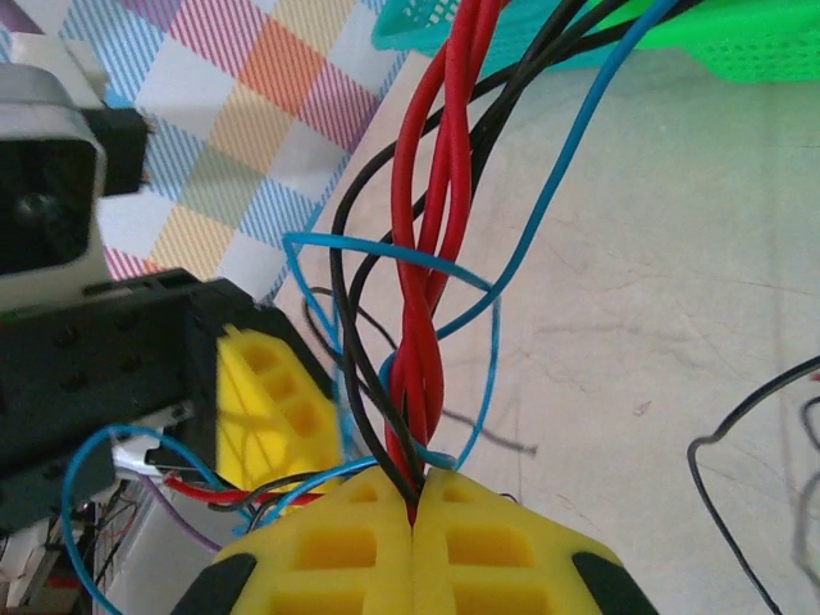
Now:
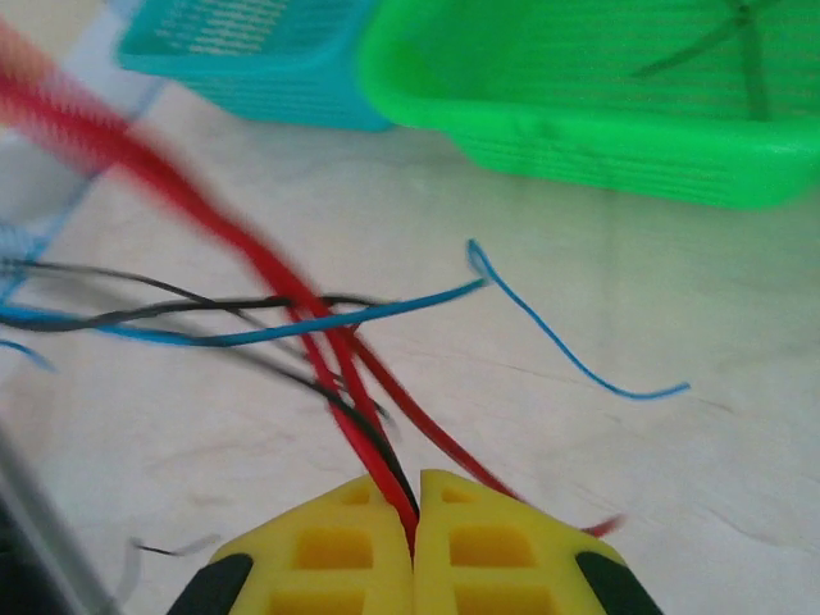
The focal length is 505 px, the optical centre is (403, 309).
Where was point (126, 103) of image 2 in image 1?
[375, 81]
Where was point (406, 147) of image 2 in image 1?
[640, 75]
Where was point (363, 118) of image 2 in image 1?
[594, 53]
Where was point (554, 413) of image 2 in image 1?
[809, 330]
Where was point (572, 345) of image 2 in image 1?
out of view
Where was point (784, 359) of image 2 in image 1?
out of view
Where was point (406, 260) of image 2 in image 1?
[640, 188]
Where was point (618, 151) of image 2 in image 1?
out of view
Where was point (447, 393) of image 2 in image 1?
[683, 313]
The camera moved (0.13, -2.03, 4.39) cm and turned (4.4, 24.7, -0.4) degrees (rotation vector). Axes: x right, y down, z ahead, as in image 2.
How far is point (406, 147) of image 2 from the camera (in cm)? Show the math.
Same point in image 1: (640, 75)
Lens distortion: small
Without the rotation = (640, 75) rotated by (-4.4, -24.7, 0.4) degrees = (405, 141)
Parallax in y = 141 − 147 = -6 px, too small to triangulate
Depth ≈ 37.1 cm
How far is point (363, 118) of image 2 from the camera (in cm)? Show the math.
Same point in image 1: (594, 53)
Lens distortion: small
Without the rotation = (594, 53) rotated by (-4.4, -24.7, 0.4) degrees = (367, 115)
Parallax in x = 367 − 363 = 4 px, too small to triangulate
Depth ≈ 36.5 cm
